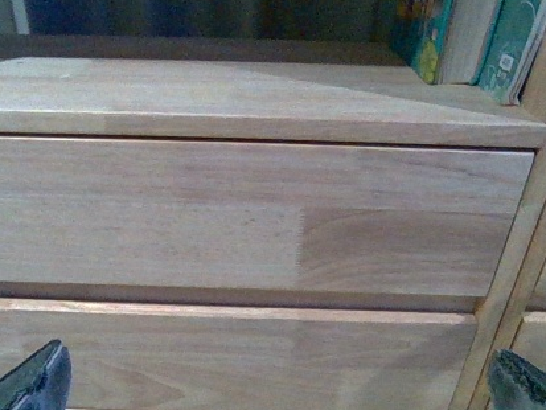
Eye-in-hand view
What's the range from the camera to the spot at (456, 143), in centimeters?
40
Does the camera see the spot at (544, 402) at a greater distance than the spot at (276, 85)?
no
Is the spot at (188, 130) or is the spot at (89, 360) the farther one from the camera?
spot at (89, 360)
